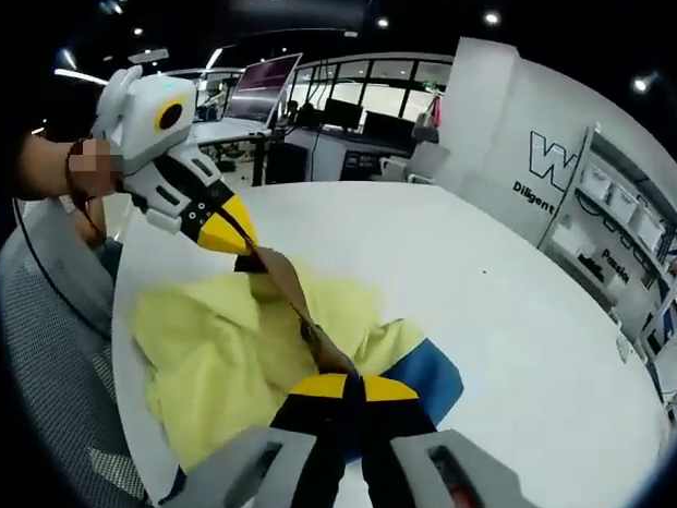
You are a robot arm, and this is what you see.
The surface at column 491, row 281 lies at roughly 14.8 inches from the camera.
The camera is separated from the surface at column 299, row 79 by 188.4 inches.
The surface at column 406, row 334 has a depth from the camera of 6.8 inches.
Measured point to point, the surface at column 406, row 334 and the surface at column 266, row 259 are 4.9 inches apart.
